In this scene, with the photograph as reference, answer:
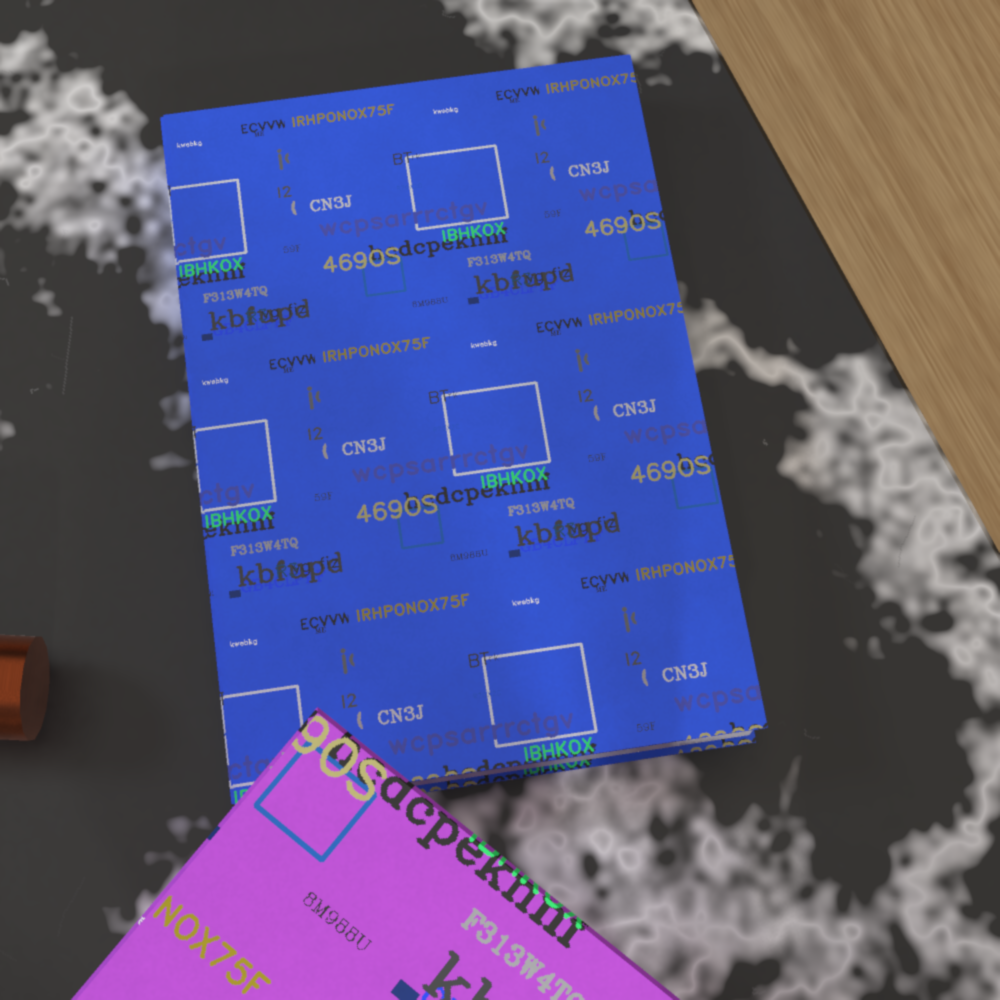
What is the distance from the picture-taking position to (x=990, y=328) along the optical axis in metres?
1.20

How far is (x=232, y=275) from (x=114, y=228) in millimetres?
50

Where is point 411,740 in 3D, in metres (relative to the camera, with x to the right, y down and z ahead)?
(-0.022, 0.060, 0.432)

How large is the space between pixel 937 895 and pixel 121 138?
1.021 feet

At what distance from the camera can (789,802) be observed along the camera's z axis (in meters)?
0.45

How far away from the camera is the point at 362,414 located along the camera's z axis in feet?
1.51

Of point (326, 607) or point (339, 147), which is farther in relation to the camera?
point (339, 147)

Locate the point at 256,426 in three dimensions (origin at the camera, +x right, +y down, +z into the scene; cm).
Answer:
(-6.4, -1.9, 45.9)

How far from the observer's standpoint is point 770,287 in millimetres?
495

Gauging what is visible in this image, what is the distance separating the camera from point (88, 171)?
506mm

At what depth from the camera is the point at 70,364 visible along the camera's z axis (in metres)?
0.49

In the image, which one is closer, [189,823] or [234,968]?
[234,968]

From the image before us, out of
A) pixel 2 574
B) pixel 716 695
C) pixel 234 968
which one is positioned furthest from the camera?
pixel 2 574

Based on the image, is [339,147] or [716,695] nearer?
[716,695]

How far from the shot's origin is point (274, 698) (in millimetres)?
435

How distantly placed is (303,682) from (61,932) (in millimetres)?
88

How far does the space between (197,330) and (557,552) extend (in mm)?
115

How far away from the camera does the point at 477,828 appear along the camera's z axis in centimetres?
44.6

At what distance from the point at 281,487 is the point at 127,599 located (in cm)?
5.3

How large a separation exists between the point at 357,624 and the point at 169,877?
0.263 feet

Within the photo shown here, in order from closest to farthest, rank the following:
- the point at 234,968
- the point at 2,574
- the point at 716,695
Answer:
the point at 234,968
the point at 716,695
the point at 2,574

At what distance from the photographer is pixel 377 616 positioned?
44.2 cm

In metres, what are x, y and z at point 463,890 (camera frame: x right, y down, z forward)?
(-0.006, 0.060, 0.266)
